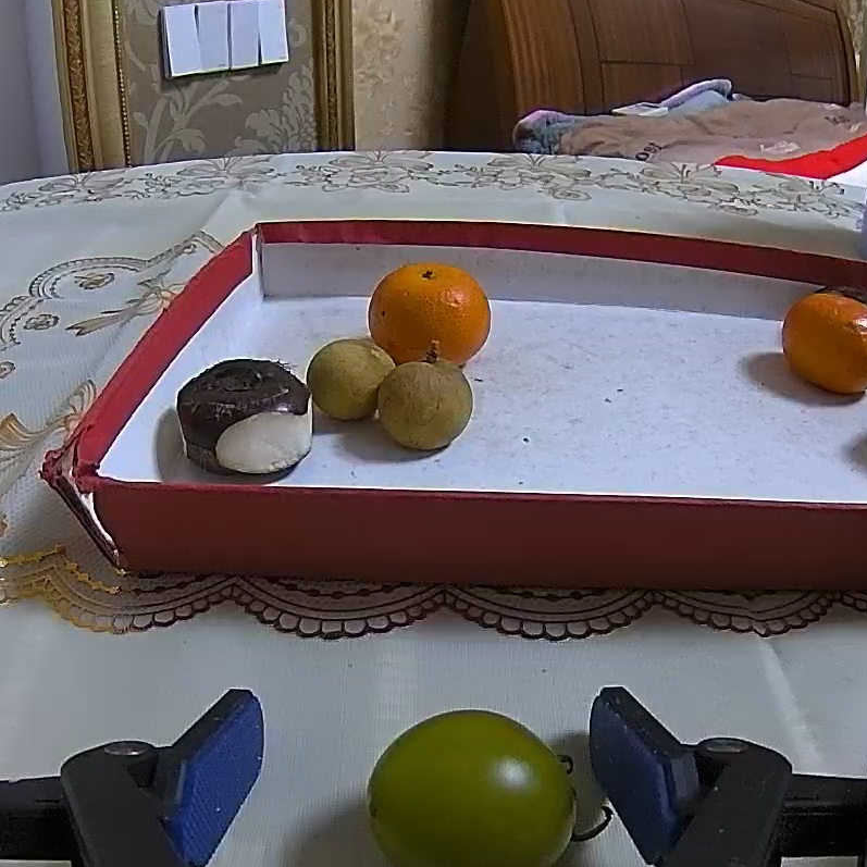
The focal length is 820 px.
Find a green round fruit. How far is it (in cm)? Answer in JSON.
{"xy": [470, 801], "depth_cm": 12.0}
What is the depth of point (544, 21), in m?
1.105
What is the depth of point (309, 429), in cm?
23.4
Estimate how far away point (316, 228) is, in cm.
32.7
